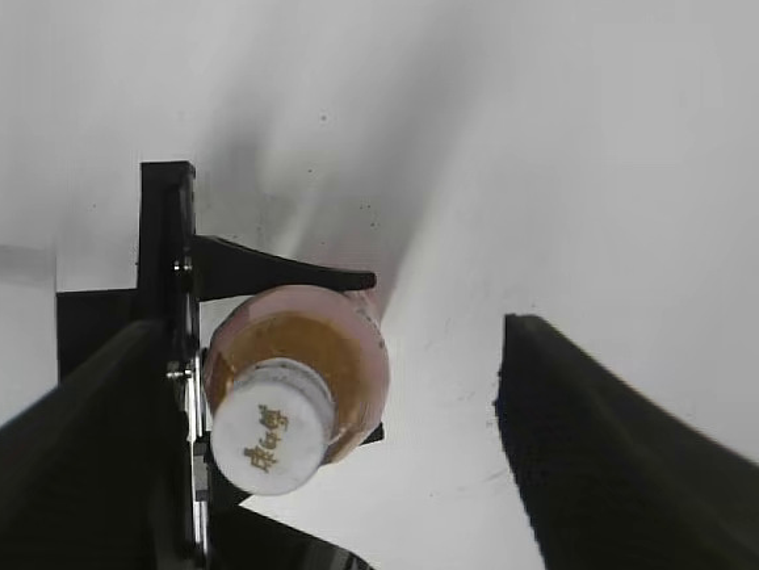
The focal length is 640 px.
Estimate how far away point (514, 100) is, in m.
0.368
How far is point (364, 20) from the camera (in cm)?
37.1
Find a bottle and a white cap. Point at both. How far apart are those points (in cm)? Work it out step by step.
Bottle: at (296, 367), depth ~ 17.3 cm
White cap: at (273, 419), depth ~ 15.7 cm
Offset across the image ~ 1.0 cm
Depth offset = 17.3 - 15.7 = 1.6 cm
Straight-line distance = sqrt(offset across the image**2 + depth offset**2) = sqrt(1.0**2 + 1.6**2) = 1.9 cm
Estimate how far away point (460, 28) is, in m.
0.368
